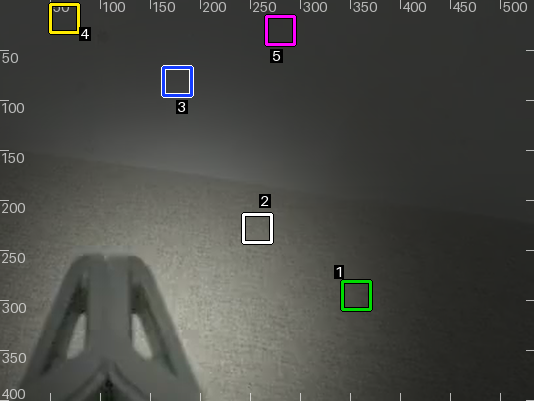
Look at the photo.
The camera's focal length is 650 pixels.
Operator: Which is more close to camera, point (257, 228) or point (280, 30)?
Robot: point (257, 228)
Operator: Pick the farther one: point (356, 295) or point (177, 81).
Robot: point (177, 81)
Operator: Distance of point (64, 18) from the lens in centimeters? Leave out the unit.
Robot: 50.6
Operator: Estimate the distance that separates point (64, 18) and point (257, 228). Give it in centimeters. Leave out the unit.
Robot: 25.1
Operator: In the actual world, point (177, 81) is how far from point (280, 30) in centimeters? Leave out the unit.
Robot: 9.3
